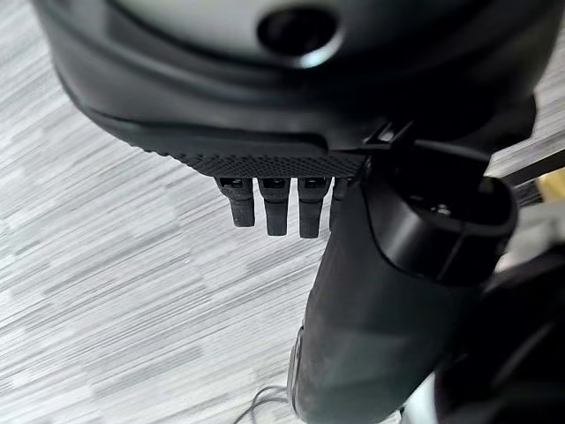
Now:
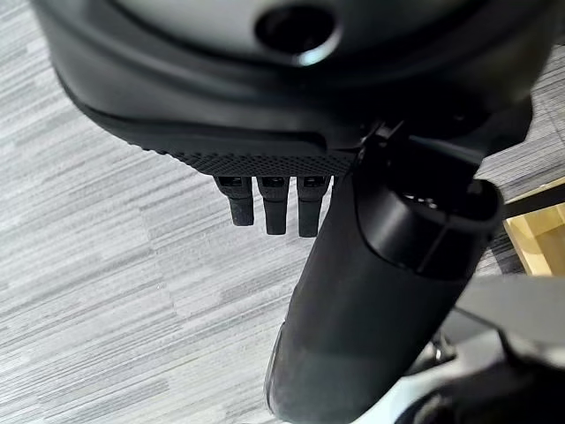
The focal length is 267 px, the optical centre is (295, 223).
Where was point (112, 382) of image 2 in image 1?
[151, 350]
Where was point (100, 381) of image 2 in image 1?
[139, 348]
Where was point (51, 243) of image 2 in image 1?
[85, 223]
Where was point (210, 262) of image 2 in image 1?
[234, 236]
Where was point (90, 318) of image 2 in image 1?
[127, 292]
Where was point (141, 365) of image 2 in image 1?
[176, 333]
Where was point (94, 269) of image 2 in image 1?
[127, 246]
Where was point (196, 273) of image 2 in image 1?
[222, 247]
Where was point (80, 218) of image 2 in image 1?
[110, 199]
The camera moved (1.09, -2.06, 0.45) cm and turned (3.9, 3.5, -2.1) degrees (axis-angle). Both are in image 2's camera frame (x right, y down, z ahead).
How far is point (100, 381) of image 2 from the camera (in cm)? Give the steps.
Match in image 1: (139, 348)
Lens distortion: small
Without the rotation = (139, 348) rotated by (-3.9, -3.5, 2.1) degrees = (105, 370)
Shift in y = 370 - 381 = -11 px
Pixels from centre = 370 - 223 = 147 px
Depth = (focal length × move down - pixels from centre × move ahead) / shift = (267 × (-2.06) - 147 × 0.45) / (-11) = (-550.02 - 66.15) / (-11) = -616.17 / (-11) = 56.0 cm
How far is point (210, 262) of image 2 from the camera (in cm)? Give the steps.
Match in image 1: (234, 236)
Lens distortion: small
Without the rotation = (234, 236) rotated by (-3.9, -3.5, 2.1) degrees = (215, 252)
Shift in y = 252 - 262 = -10 px
Pixels from centre = 252 - 223 = 29 px
Depth = (focal length × move down - pixels from centre × move ahead) / shift = (267 × (-2.06) - 29 × 0.45) / (-10) = (-550.02 - 13.05) / (-10) = -563.07 / (-10) = 56.3 cm
